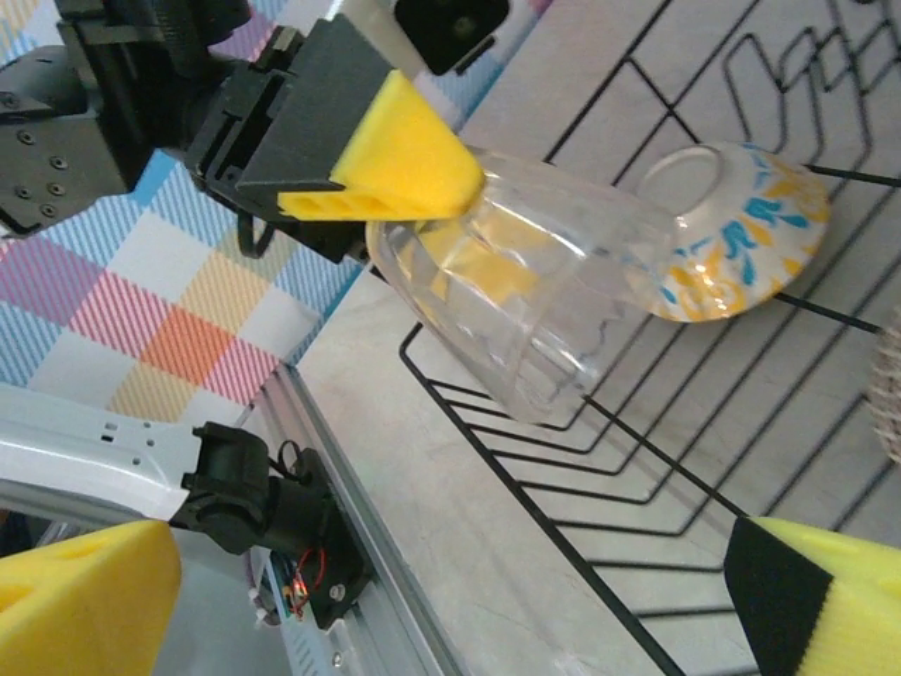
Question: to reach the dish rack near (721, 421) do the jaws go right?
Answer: Yes.

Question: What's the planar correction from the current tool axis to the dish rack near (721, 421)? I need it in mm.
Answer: 157 millimetres right / 110 millimetres down.

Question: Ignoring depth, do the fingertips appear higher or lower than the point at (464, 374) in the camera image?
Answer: Lower.

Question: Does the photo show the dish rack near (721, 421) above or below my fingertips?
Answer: Above.

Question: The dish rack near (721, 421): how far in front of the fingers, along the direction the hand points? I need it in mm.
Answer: 196 millimetres.

